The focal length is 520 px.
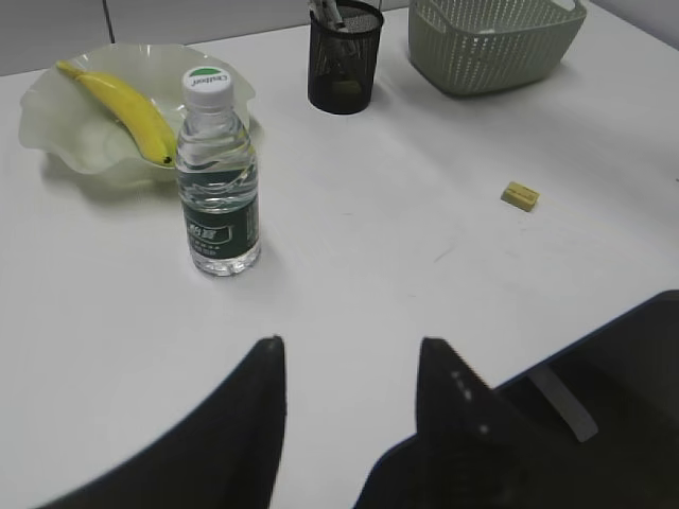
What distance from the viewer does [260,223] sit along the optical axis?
482 mm

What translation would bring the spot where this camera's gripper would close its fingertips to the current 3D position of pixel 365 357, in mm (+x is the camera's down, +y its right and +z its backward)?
(62, 17, -276)

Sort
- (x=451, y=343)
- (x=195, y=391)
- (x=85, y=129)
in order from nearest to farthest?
(x=195, y=391) → (x=451, y=343) → (x=85, y=129)

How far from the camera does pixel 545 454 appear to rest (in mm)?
74

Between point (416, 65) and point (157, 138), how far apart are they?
0.382 metres

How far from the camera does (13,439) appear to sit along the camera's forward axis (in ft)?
1.090

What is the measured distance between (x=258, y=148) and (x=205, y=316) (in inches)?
8.49

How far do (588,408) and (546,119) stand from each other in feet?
2.591

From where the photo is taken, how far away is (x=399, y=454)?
0.350 m

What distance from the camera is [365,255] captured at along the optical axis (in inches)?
18.40

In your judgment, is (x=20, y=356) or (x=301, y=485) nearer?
(x=301, y=485)

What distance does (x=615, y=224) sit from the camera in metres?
0.528

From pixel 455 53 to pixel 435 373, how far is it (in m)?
0.588

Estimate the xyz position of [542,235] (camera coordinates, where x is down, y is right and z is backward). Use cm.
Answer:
(0.2, 19.6, -50.6)

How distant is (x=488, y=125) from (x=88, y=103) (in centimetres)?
44.8

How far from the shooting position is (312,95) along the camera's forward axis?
2.041 feet

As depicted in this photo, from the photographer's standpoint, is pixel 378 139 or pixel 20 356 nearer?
pixel 20 356

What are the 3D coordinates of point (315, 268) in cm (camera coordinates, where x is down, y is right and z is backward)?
(3.0, -2.1, -45.0)

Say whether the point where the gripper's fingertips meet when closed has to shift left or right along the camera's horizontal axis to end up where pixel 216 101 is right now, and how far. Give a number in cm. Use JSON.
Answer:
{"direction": "left", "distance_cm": 8.0}

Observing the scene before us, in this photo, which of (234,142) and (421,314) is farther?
(421,314)

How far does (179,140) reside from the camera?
1.164 feet

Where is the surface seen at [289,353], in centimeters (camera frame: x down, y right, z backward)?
(9.0, -3.8, -39.2)

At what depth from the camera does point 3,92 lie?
0.581 metres

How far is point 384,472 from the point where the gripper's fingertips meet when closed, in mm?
254

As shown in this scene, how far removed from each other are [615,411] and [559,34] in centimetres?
88.6

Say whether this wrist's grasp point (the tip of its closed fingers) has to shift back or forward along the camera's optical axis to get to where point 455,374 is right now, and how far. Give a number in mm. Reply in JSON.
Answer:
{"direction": "back", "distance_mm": 23}

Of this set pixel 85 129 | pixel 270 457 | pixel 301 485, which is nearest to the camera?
pixel 270 457
